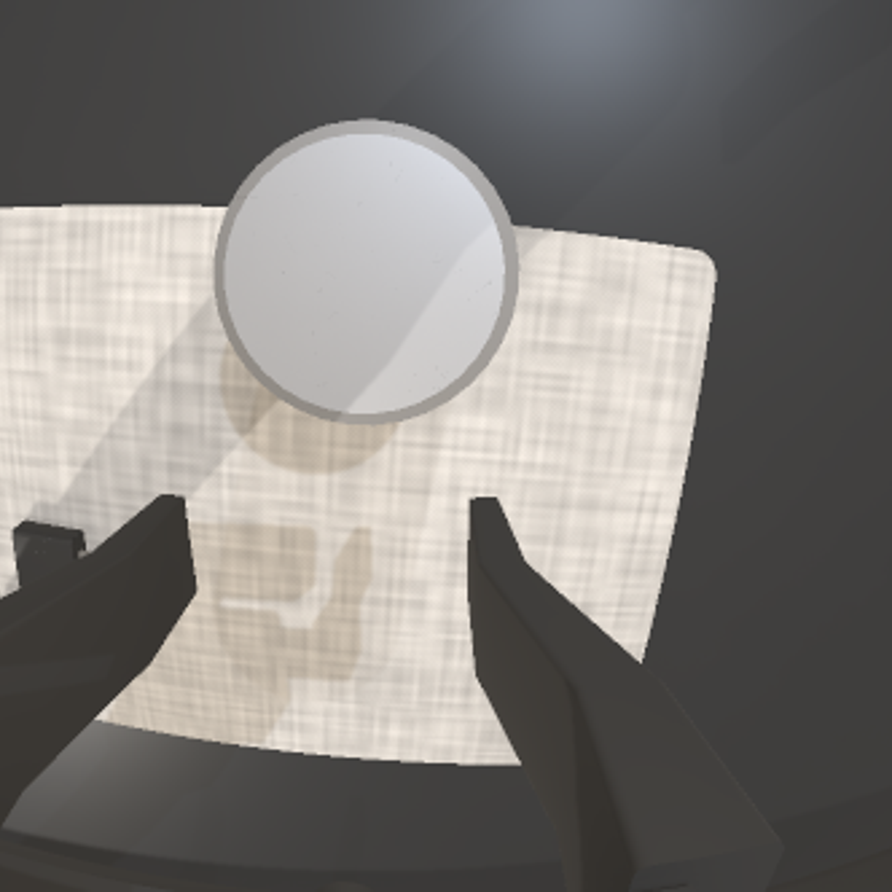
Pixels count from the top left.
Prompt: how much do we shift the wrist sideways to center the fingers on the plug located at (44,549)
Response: 15.6 centimetres left

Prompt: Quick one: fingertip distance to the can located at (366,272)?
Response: 6.3 centimetres

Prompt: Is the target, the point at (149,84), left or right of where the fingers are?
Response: left

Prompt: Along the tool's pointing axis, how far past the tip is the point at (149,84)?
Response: 13.5 centimetres

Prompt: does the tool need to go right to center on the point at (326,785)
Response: no

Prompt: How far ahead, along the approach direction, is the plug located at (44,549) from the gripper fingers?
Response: 12.0 centimetres

